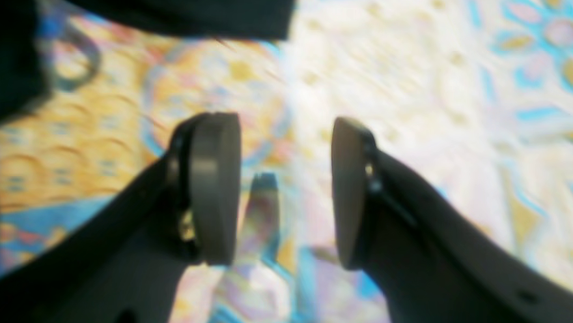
Of point (x=413, y=21) and point (x=401, y=213), the one farther from the camera is point (x=413, y=21).
The real-world distance between point (x=171, y=261) and point (x=401, y=213) is approximately 5.5cm.
The 3D distance between point (x=277, y=250) and point (x=95, y=158) comes to 11.3cm.
